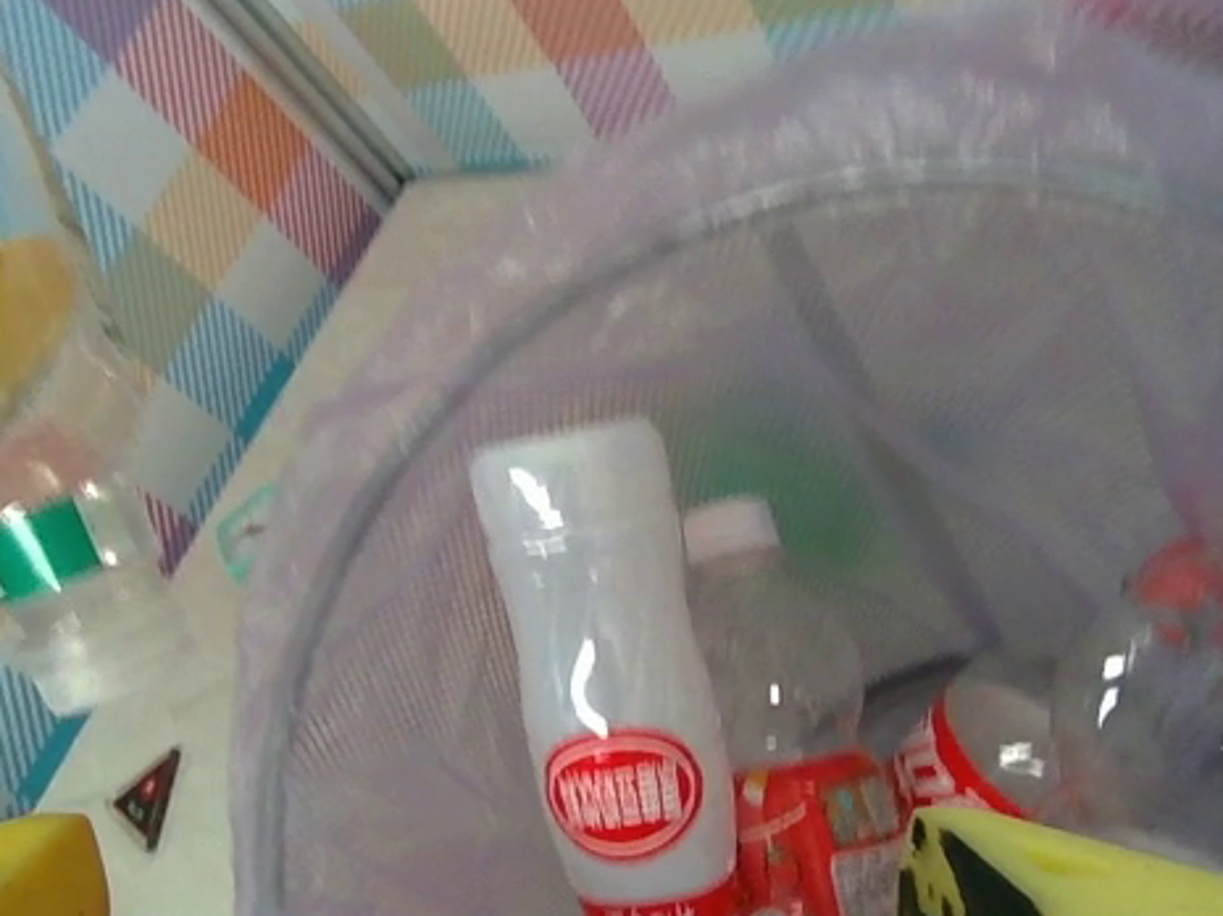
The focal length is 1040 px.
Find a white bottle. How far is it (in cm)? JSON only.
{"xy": [614, 762], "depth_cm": 27.3}
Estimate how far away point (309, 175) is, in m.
0.948
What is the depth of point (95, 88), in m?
0.797
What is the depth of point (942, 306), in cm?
27.0
